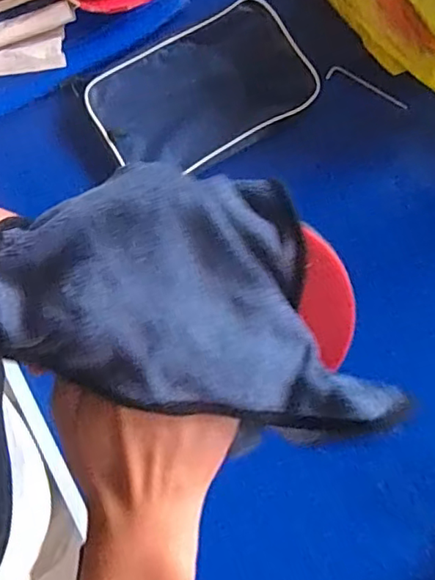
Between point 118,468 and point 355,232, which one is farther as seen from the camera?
point 355,232

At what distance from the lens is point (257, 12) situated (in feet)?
2.29

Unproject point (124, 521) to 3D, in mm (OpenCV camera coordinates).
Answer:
(-50, 113, 324)

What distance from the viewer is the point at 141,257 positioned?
10.99 inches

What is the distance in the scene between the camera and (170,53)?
698 mm

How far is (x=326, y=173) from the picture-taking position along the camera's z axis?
0.73 meters

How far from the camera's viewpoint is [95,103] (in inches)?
27.03

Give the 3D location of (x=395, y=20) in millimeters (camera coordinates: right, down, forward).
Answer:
(220, -336, 680)

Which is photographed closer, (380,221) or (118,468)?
(118,468)

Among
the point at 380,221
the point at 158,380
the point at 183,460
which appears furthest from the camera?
the point at 380,221

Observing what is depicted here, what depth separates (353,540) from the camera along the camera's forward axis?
774 mm

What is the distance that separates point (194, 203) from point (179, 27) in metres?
0.53

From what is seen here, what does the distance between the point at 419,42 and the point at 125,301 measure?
0.57 metres

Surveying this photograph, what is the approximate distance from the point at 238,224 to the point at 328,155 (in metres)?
0.48

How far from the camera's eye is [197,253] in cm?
28.8

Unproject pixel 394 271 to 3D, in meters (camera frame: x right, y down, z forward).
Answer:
(0.216, -0.034, 0.759)

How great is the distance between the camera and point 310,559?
78.7 centimetres

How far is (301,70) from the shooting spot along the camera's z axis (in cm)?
70.0

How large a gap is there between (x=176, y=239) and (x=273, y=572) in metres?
0.63

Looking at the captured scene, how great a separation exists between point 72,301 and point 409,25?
0.60m

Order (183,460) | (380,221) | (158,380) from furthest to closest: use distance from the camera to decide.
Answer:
(380,221), (183,460), (158,380)

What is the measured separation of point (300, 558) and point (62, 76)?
66.4cm

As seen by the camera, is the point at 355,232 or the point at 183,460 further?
the point at 355,232
